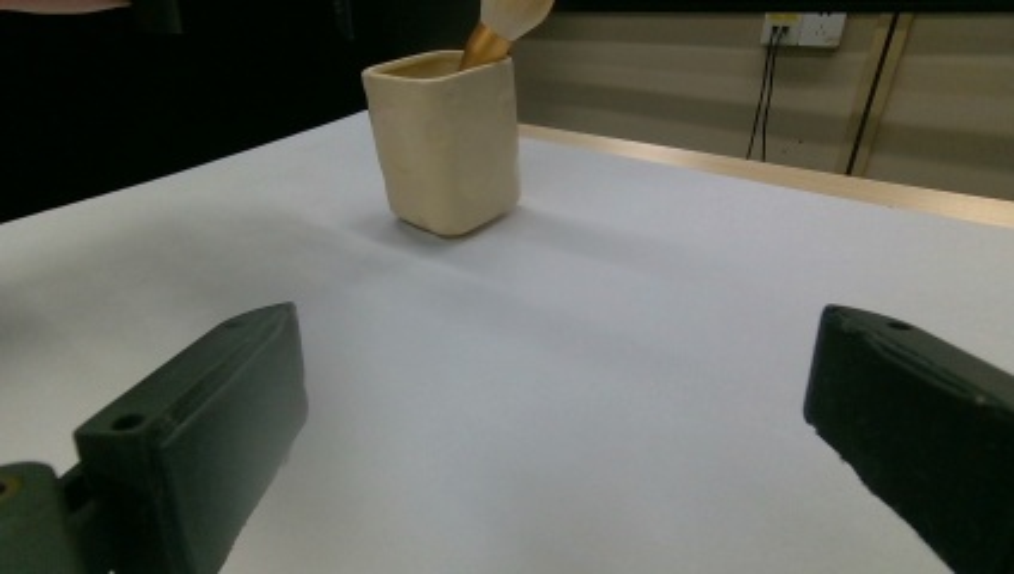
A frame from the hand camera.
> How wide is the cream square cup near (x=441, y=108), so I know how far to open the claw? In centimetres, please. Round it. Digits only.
10
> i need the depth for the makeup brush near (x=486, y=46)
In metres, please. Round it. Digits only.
0.33
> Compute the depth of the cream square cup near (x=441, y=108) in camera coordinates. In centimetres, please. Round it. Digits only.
31
